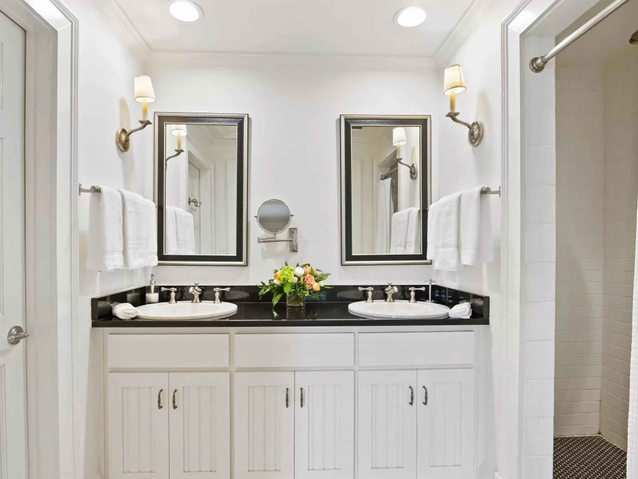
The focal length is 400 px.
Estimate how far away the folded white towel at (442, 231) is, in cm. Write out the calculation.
Opposite edges: (444, 196), (443, 270)
Actual span ≈ 36.2 cm
Apparent span = √((444 − 443)² + (270 − 196)²) = 74 px
Depth = focal length × actual span ÷ apparent span = 400 × 36.2 ÷ 74 = 195.7 cm
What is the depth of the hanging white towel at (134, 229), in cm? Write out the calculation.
Opposite edges: (133, 192), (138, 268)
Actual span ≈ 36.6 cm
Apparent span = √((138 − 133)² + (268 − 192)²) = 76 px
Depth = focal length × actual span ÷ apparent span = 400 × 36.6 ÷ 76 = 192.6 cm
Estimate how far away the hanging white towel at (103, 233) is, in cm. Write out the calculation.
Opposite edges: (105, 186), (105, 270)
Actual span ≈ 35.9 cm
Apparent span = 270 − 186 = 84 px
Depth = focal length × actual span ÷ apparent span = 400 × 35.9 ÷ 84 = 171.0 cm
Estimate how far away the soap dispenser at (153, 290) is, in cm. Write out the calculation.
Opposite edges: (151, 273), (152, 303)
Actual span ≈ 17.1 cm
Apparent span = √((152 − 151)² + (303 − 273)²) = 30 px
Depth = focal length × actual span ÷ apparent span = 400 × 17.1 ÷ 30 = 228.0 cm
